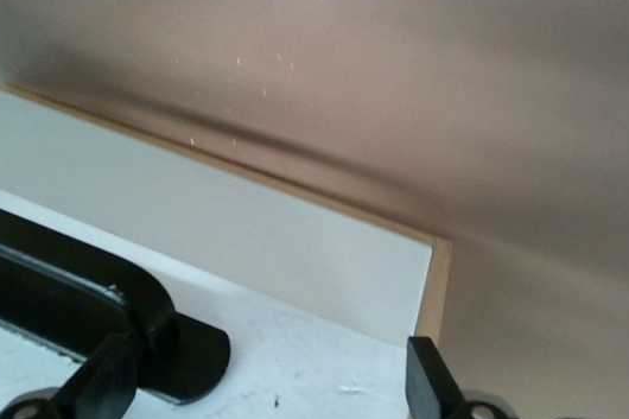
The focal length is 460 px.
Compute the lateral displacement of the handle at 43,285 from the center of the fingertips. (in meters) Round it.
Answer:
Left: 0.09 m
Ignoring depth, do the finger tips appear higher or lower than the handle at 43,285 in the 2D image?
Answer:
Lower
